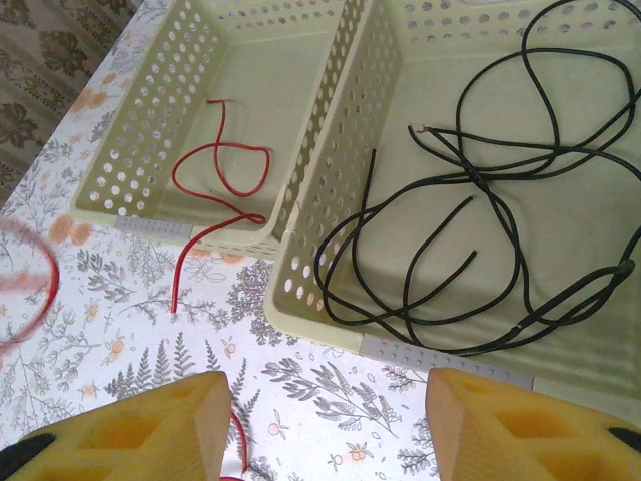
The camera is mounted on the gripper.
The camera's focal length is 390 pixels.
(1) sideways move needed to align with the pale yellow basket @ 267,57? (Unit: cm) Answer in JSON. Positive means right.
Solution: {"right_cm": -6}
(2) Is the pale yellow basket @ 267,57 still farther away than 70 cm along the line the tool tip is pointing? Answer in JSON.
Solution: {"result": false}
